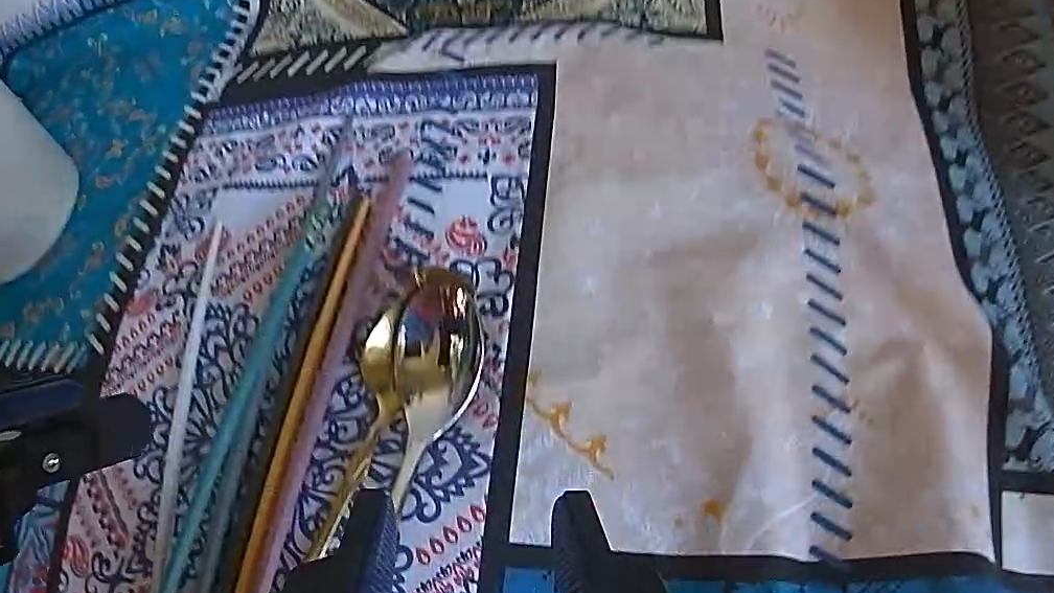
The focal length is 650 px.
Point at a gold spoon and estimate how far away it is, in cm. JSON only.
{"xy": [440, 329], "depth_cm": 19.6}
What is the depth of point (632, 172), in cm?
22.5
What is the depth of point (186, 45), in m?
0.33
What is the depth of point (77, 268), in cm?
27.1
